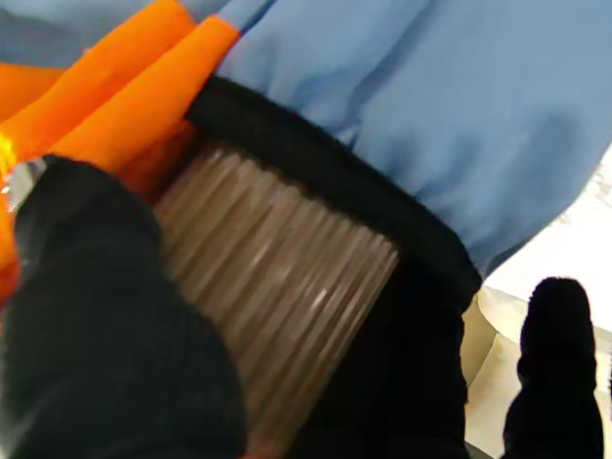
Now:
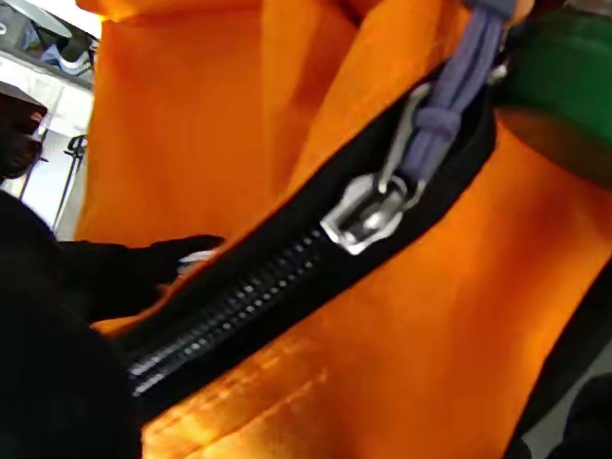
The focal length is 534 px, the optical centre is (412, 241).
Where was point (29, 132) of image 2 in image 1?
out of view
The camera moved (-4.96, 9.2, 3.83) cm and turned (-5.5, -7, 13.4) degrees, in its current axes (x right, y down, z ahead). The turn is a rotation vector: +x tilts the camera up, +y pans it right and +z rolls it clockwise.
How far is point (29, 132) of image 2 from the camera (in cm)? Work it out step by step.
Same point in image 1: out of view, so can't triangulate
Depth ≈ 20.9 cm
